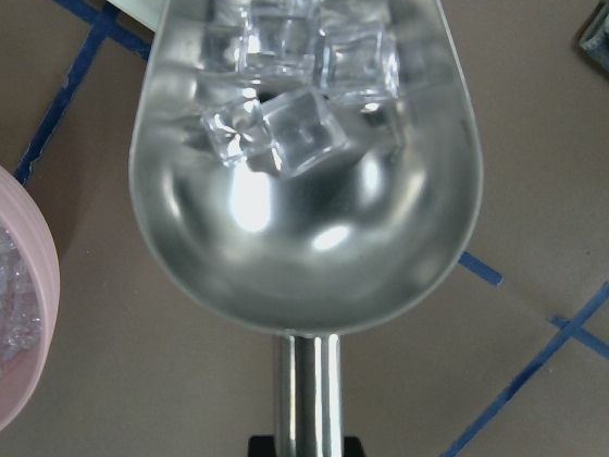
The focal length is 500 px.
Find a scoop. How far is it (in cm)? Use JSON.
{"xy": [310, 247], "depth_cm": 13.2}
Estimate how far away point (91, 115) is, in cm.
32.4
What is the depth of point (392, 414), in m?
0.399
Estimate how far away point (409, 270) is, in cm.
13.6
